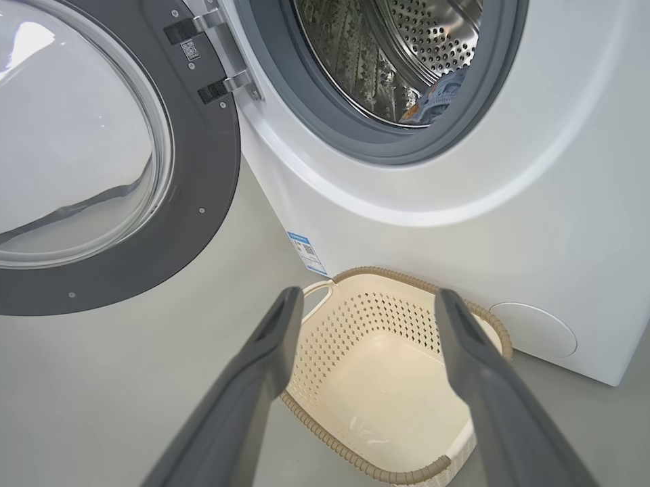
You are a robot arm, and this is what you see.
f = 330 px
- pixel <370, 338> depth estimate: 56.0 centimeters
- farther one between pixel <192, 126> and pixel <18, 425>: Pixel <18, 425>
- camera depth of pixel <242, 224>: 104.3 centimeters
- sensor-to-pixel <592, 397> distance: 36.1 centimeters
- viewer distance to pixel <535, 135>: 25.3 centimeters
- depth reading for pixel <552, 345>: 37.5 centimeters
